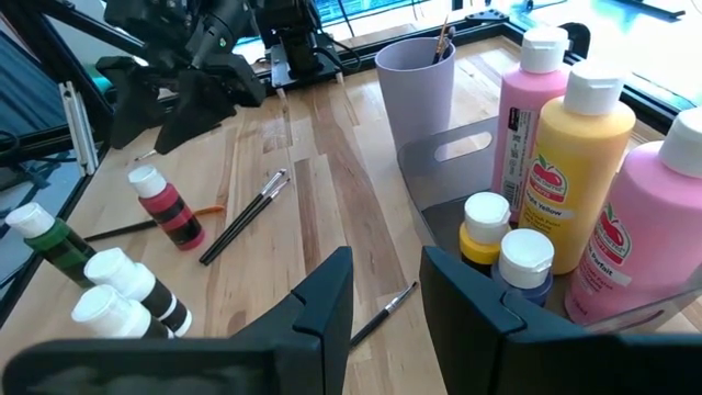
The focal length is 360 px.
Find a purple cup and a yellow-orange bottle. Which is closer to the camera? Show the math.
Purple cup: at (415, 80), depth ~ 33.3 cm
Yellow-orange bottle: at (586, 121), depth ~ 20.0 cm
Depths: 20.0 < 33.3
Answer: yellow-orange bottle
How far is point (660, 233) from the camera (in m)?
0.168
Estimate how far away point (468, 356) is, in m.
0.070
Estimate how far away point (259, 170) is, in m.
0.471
